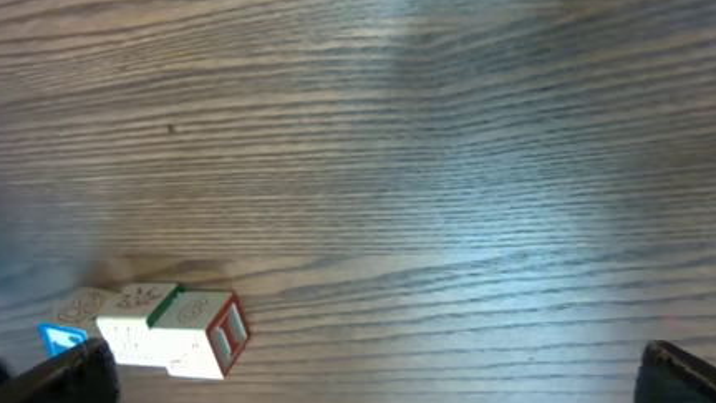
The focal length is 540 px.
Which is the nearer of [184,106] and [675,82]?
[675,82]

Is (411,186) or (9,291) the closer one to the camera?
(411,186)

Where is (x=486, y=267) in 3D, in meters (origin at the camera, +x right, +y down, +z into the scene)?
(0.053, 0.027, 0.223)

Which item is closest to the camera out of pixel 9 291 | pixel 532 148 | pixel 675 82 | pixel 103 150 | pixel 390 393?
pixel 675 82

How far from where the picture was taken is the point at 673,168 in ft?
0.59

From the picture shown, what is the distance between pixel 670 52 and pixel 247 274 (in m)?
0.20

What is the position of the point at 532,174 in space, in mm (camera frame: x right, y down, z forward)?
(65, -10, 197)

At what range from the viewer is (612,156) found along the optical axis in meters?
0.18

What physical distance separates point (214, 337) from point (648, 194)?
194 mm

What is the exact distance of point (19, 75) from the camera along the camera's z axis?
9.60 inches

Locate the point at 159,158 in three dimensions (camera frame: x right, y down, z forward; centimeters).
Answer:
(-8.9, -2.0, 24.4)

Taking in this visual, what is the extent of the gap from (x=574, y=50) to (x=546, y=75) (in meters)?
0.01

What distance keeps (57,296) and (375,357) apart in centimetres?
19.0

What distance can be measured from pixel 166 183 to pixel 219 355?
8.4 centimetres

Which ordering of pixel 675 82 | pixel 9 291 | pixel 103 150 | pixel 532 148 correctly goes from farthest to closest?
pixel 9 291, pixel 103 150, pixel 532 148, pixel 675 82

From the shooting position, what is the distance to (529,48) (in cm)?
17.6

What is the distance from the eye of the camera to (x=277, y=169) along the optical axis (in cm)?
22.9

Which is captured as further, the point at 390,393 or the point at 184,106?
the point at 390,393

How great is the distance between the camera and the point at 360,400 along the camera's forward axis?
0.28 m

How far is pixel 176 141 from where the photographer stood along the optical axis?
0.24 meters

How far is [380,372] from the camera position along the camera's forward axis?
10.65 inches

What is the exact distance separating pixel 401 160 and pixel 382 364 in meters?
0.11

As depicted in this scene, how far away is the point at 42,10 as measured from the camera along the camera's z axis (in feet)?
0.73
